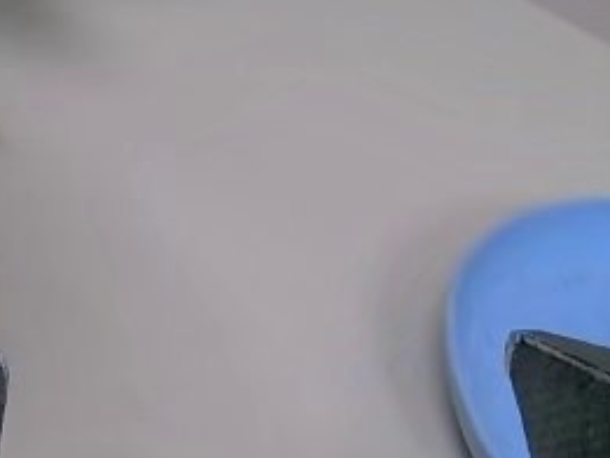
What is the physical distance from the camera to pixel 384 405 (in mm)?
245

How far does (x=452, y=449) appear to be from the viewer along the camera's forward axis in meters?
0.239

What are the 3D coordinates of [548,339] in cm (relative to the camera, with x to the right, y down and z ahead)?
(2.6, 1.2, 10.3)

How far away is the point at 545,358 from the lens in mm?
100

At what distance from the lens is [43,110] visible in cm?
32.1

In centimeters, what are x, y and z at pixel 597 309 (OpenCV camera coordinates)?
(8.6, 2.5, 29.0)

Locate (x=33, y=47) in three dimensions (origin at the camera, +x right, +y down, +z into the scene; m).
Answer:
(-0.105, -0.071, 0.358)

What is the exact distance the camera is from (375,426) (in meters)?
0.237

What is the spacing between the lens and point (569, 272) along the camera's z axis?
0.293 m

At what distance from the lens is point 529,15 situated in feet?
1.741

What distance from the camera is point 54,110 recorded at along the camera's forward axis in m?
0.321

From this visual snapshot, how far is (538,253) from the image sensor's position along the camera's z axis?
289mm
